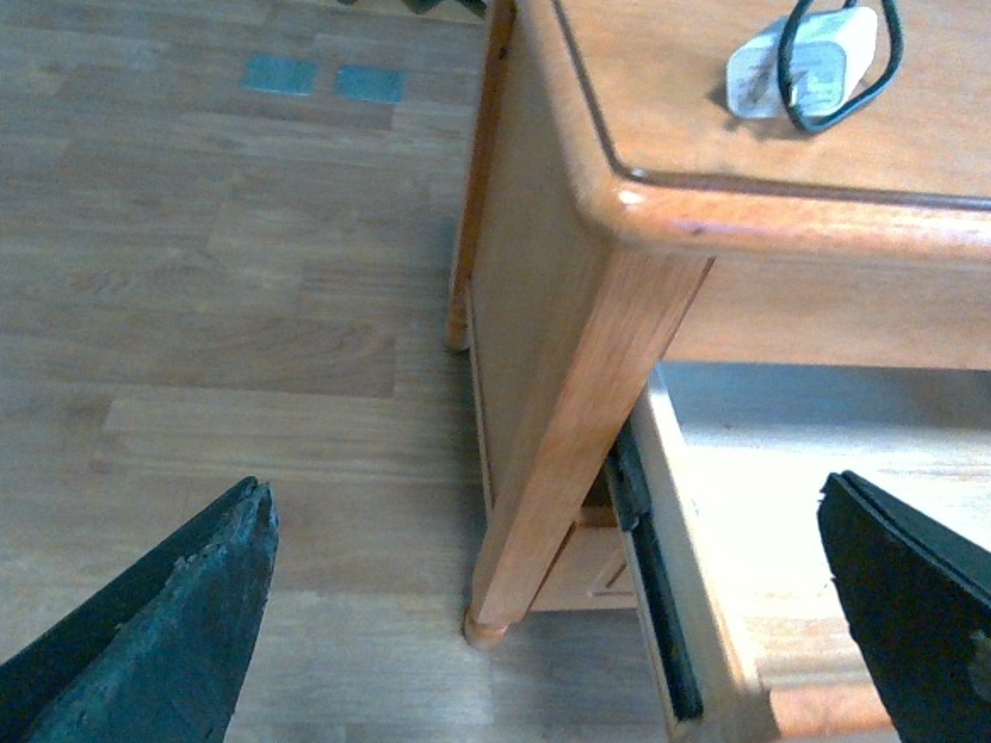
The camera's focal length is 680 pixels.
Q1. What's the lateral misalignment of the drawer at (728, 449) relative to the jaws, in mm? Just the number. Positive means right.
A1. +140

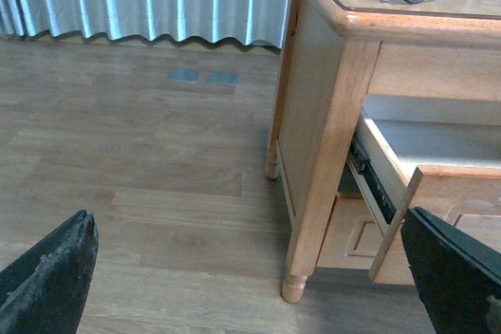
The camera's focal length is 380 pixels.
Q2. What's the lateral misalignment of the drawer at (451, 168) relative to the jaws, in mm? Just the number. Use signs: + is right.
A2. +191

